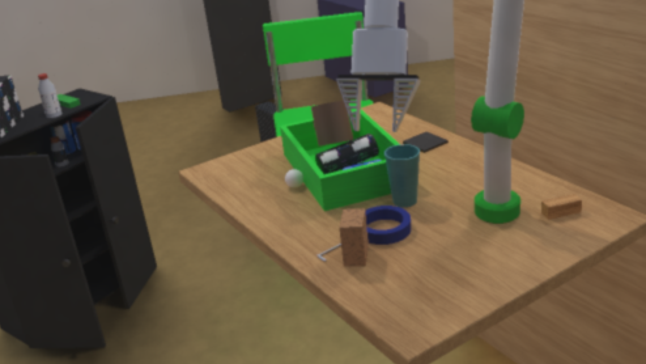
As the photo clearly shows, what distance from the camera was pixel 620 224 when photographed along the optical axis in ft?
4.280

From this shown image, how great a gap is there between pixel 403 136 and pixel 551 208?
19.47 inches

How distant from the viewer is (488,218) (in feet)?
4.427

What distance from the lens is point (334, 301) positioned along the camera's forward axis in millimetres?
1203

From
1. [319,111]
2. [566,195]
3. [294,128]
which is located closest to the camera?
[566,195]

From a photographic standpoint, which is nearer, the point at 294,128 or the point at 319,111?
the point at 319,111

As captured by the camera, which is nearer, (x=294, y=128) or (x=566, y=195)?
(x=566, y=195)

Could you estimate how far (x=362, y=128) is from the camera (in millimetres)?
1714

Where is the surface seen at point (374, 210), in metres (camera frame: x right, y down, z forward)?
(0.100, 0.054, 1.399)

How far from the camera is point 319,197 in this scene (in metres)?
1.472

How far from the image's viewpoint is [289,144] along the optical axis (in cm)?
163.1

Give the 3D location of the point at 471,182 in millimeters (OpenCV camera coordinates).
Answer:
(310, 1, 1505)

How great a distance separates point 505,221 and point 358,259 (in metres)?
0.294

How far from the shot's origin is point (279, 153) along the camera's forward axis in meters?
1.729

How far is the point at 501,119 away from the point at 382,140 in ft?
1.278

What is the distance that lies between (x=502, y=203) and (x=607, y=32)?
1.785ft

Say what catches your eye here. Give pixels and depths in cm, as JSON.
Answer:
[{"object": "tile", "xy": [425, 142], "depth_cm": 168.6}, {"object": "box", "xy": [353, 237], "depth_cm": 125.2}, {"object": "mug", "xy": [331, 123], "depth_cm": 155.7}, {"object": "block", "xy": [561, 206], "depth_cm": 133.8}]

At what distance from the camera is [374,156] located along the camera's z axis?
1587 mm
